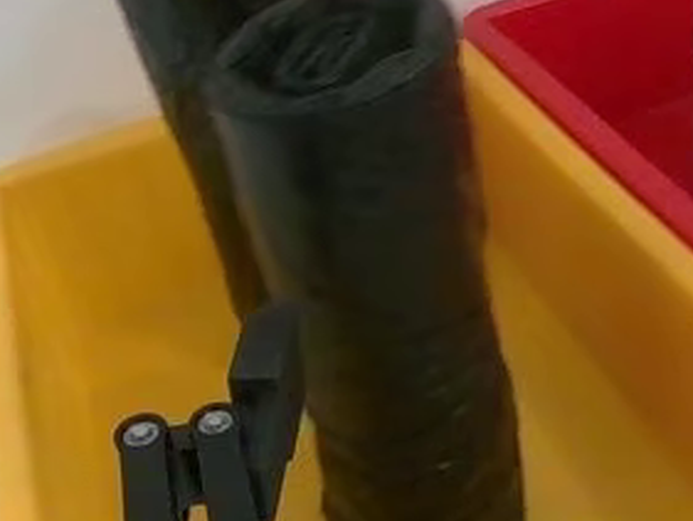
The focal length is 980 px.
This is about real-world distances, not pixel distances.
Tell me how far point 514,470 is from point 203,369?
0.151 m

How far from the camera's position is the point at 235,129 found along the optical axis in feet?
0.535

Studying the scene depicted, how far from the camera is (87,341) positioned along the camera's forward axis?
0.369 meters

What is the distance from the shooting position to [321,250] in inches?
6.76

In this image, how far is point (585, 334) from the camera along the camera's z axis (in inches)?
12.28

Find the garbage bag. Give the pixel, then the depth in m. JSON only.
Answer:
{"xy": [373, 260], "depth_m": 0.172}

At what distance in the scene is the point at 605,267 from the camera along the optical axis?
279mm

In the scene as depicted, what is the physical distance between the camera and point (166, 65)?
262mm

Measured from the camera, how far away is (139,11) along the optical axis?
25.5 cm

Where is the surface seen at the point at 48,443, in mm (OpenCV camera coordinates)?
(-76, 47, 265)

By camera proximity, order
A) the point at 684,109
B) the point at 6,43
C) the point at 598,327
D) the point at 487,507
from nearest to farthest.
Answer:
the point at 487,507 → the point at 598,327 → the point at 6,43 → the point at 684,109

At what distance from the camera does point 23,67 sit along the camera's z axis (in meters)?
0.354

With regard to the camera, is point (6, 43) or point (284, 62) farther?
point (6, 43)

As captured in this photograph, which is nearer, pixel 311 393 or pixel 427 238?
pixel 427 238

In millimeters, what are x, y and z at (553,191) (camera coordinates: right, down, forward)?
(64, -21, 297)

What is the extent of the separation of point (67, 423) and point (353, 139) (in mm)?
179

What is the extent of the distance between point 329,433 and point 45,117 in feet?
0.675

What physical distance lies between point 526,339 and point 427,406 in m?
0.142
